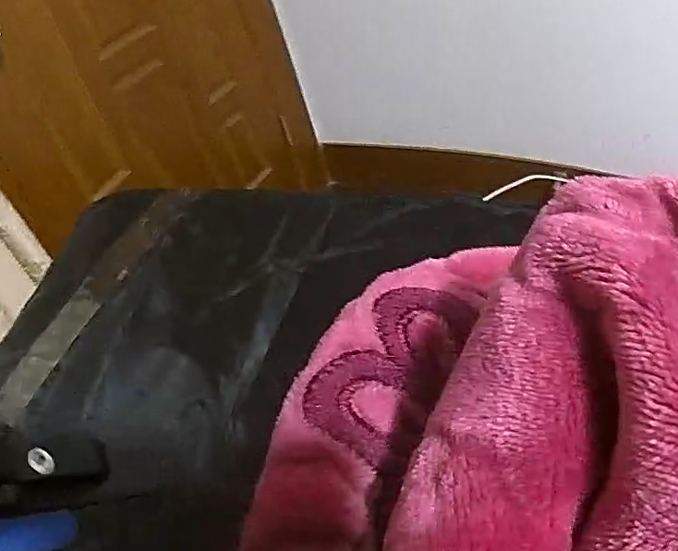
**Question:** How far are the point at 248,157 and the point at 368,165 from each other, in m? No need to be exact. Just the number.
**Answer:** 0.5

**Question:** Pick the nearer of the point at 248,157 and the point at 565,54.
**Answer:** point at 565,54

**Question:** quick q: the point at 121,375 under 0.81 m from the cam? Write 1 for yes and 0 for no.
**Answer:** 1

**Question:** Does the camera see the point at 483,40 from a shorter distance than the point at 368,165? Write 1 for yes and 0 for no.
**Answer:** 1

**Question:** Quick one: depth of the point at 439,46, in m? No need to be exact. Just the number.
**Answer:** 1.4

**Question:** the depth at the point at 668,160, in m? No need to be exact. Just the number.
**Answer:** 1.2

